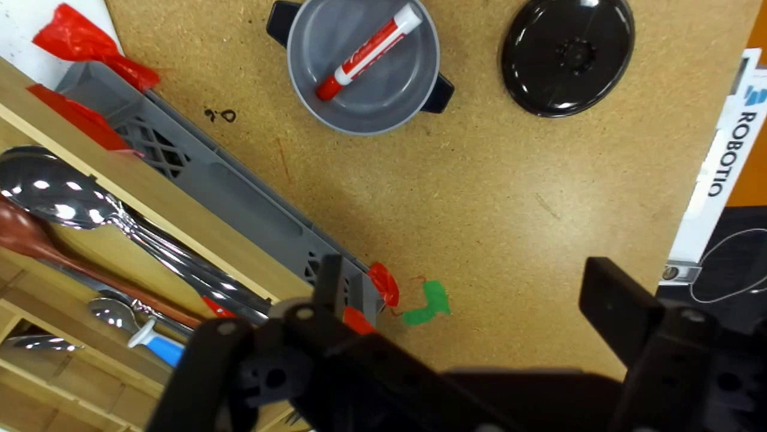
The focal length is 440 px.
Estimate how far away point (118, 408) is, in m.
0.425
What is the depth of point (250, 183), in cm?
45.5
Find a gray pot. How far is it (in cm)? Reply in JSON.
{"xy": [320, 27], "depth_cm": 39.9}
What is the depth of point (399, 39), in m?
0.367
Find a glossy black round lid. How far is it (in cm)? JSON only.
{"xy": [568, 44], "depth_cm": 39.6}
